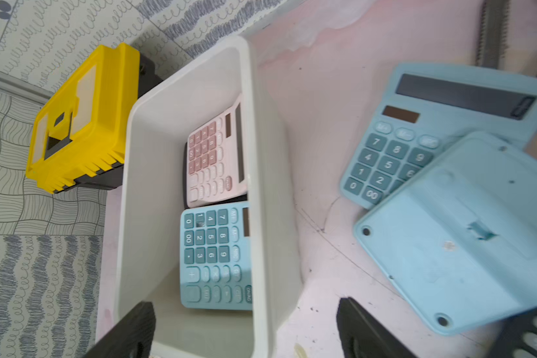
**Quick one: tapping the light blue calculator near [215, 256] to move it nearer the face-down blue calculator near [468, 233]. left or right side, as seen in the image?**
left

**If a depth map placed the face-down blue calculator near [468, 233] at the distance where the light blue calculator near [215, 256] really is, would the mapped distance for the face-down blue calculator near [468, 233] be too high or too low?**
too high

**If your gaze crosses the photo side to side and lands on the light blue calculator near [215, 256] earlier than the face-down blue calculator near [468, 233], which edge is it heading toward, left or right?**
right

**If y increases upward from the bottom of the image, is the y of the pink calculator near [216, 158] minus the y of the face-down blue calculator near [468, 233] negative or positive?**
positive

**If you pan a magnifier downward starting at the photo's top edge, which of the pink calculator near [216, 158] or the face-down blue calculator near [468, 233] does it pass over first?**
the pink calculator

